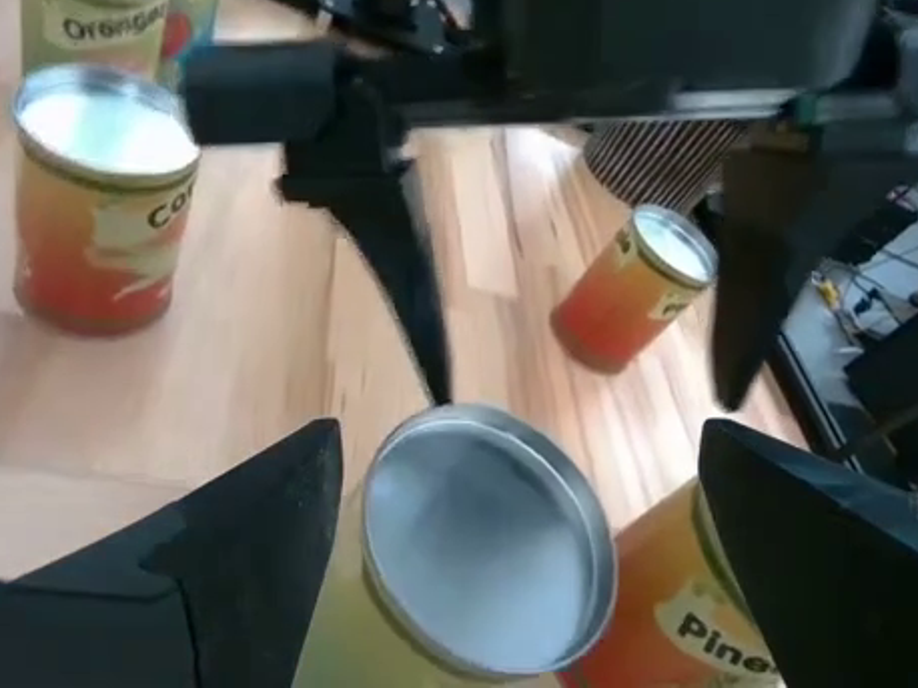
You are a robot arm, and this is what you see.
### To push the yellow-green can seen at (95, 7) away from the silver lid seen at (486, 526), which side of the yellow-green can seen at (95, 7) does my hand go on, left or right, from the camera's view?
right

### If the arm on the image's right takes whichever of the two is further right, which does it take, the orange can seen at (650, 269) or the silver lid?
the orange can

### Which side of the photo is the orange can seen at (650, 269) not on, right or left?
left

